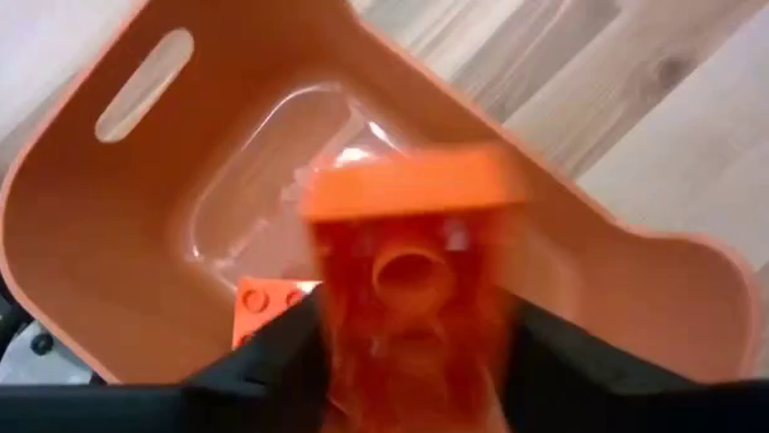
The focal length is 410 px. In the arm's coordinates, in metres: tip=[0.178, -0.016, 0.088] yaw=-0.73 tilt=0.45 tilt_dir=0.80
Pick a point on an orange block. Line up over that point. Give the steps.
Orange block: pixel (411, 273)
Going straight down, the gripper lands at: (404, 303)
Error right in the picture ~ -0.002 m
Error up in the picture ~ 0.009 m
Picture right, in the arm's axes = (cos(yaw), sin(yaw)) = (cos(-0.73), sin(-0.73)) = (0.745, -0.667)
Picture up, in the arm's axes = (-sin(yaw), cos(yaw)) = (0.667, 0.745)
Move = error right * picture right + error up * picture up = -0.002 * (0.745, -0.667) + 0.009 * (0.667, 0.745) = (0.005, 0.008) m
Target = tip + move = (0.178, -0.016) + (0.005, 0.008) = (0.183, -0.008) m
Length of the move = sqrt(0.005**2 + 0.008**2) = 0.009 m
Lined up before the move (within 0.02 m)? 0.009 < 0.02, so yes
